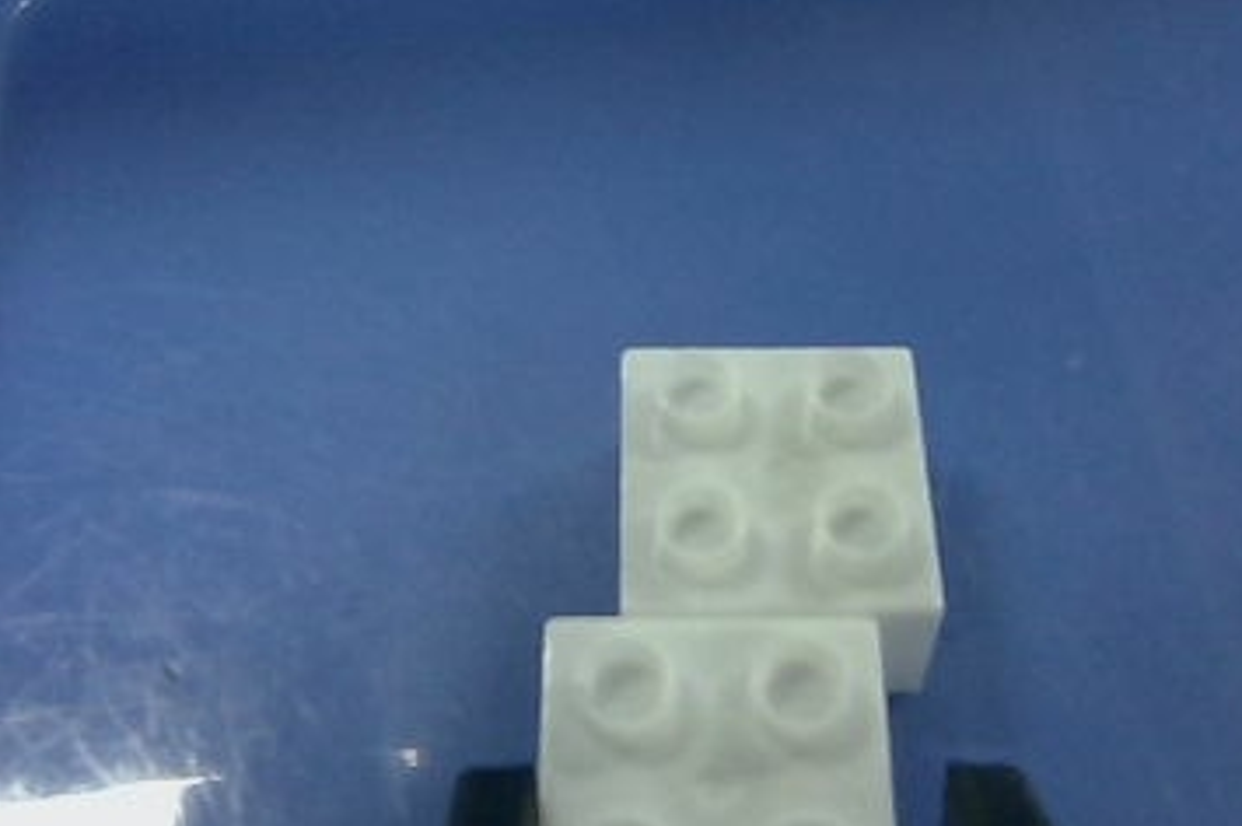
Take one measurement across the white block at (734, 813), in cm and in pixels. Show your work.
Actual size ≈ 3.1 cm
Opposite edges: (540, 813), (890, 813)
Size in the image = 890 − 540 = 350 px
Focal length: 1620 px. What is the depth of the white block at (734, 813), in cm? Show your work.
Depth = focal length × actual size ÷ size in the image = 1620 × 3.1 ÷ 350 = 14.3 cm
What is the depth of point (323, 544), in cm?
18.6
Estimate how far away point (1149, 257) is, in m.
0.21
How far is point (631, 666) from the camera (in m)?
0.15
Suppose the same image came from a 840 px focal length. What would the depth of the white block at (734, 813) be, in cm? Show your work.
Depth = focal length × actual size ÷ size in the image = 840 × 3.1 ÷ 350 = 7.4 cm
